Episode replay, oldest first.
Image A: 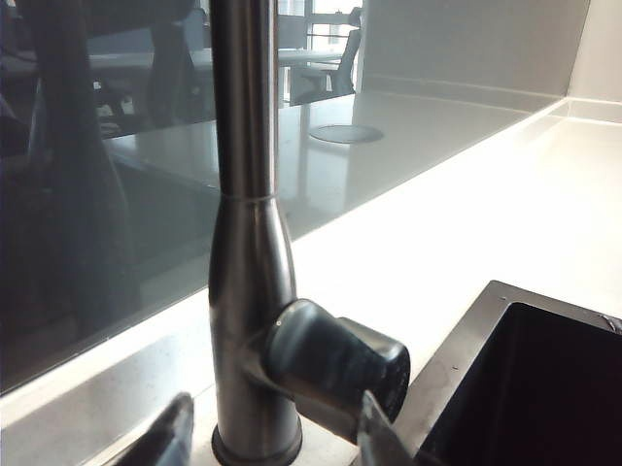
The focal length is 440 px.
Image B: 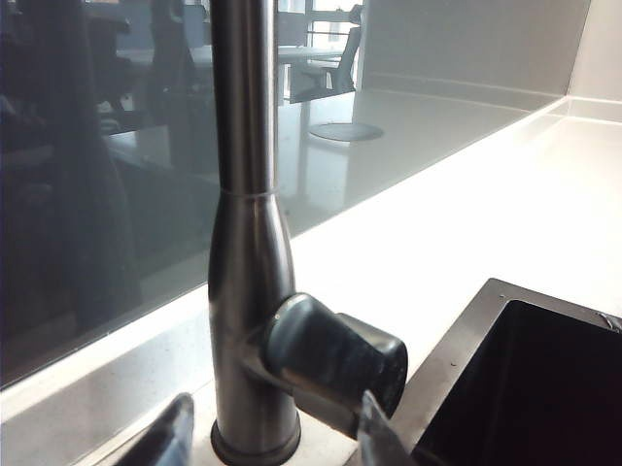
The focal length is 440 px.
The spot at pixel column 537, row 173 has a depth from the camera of 74cm.
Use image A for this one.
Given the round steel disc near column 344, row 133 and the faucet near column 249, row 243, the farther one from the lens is the round steel disc.
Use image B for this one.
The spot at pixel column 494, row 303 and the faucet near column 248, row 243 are 25cm apart.
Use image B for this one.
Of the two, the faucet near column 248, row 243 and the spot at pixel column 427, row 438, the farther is the spot at pixel column 427, row 438.
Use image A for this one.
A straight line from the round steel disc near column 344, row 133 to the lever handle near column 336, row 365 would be 26cm long.
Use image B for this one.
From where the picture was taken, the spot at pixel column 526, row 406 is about 37cm away.
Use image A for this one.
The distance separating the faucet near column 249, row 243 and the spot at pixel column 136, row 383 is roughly 12cm.
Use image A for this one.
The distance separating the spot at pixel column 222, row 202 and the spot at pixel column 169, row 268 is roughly 10cm.
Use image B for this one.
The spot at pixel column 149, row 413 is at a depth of 25cm.
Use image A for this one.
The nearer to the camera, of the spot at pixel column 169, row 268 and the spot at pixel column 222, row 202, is the spot at pixel column 222, row 202.
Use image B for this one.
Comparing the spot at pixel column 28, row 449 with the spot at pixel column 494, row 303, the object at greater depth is the spot at pixel column 494, row 303.
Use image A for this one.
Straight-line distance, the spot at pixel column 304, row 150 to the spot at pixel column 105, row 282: 18cm.
